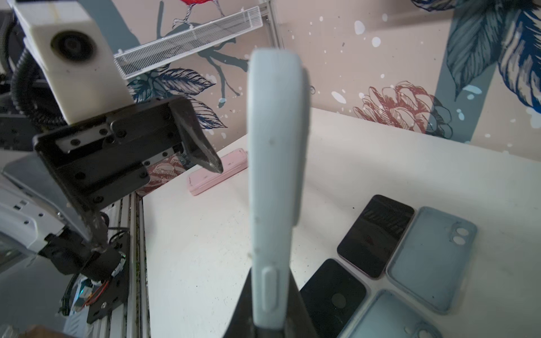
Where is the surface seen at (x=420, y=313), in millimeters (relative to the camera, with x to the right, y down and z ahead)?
(196, 177, 245)

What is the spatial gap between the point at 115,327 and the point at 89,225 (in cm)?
36.9

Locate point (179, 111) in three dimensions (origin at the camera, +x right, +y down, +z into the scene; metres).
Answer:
(-0.086, -0.050, 0.182)

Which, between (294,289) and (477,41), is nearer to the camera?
(294,289)

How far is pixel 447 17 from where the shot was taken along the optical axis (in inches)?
14.68

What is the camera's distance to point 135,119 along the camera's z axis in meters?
0.167

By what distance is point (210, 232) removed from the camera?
0.451 meters

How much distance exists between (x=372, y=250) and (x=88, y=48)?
398 millimetres

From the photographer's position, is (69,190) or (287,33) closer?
(69,190)

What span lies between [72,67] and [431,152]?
0.589 meters

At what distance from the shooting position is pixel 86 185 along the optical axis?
0.168 meters

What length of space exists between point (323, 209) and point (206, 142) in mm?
308

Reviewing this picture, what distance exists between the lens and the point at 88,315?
1.214 ft

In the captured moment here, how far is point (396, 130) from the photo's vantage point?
52.8 cm

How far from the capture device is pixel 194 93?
699 mm

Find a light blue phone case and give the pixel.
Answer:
[274, 175]

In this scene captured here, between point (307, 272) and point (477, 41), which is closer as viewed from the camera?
point (307, 272)

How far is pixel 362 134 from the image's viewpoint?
1.833 ft
